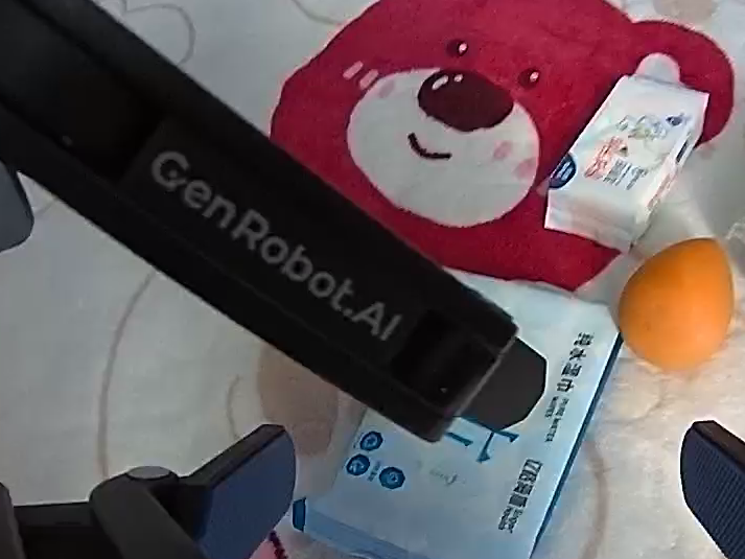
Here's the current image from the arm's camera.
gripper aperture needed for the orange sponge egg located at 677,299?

Somewhere near 42 mm.

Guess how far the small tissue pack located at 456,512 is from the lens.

Maybe 229 mm.

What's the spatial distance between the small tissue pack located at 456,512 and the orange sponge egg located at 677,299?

About 101 mm apart.

